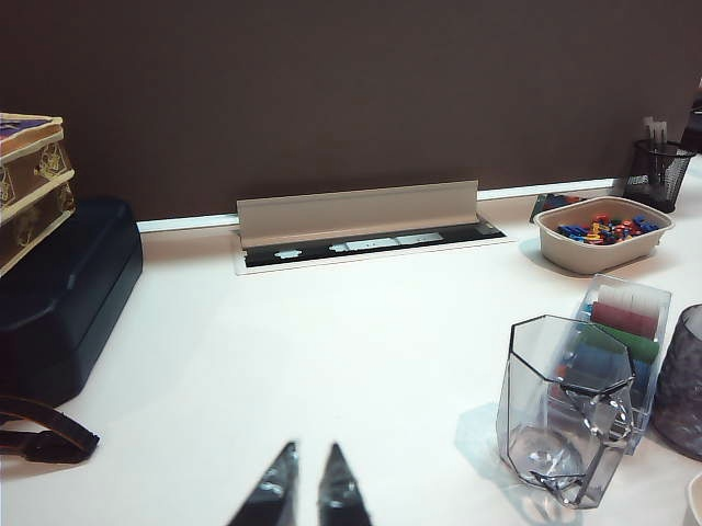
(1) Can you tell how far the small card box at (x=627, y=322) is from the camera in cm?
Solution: It's about 47.9 centimetres away.
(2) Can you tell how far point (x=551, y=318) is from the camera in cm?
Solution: It's about 36.1 centimetres away.
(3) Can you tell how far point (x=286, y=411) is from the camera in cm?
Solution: It's about 41.8 centimetres away.
